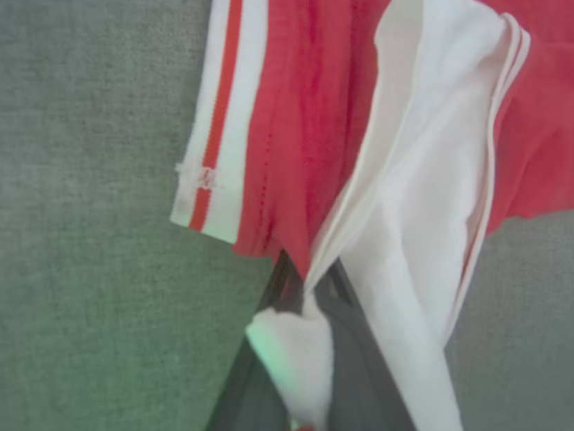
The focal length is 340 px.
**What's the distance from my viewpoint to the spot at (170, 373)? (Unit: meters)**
0.100

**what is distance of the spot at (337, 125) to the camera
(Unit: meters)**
0.104

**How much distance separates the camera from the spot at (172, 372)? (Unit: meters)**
0.101

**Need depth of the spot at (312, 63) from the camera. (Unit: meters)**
0.103

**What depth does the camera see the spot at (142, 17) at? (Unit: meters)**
0.094

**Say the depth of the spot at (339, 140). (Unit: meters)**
0.104

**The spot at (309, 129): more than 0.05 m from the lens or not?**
yes

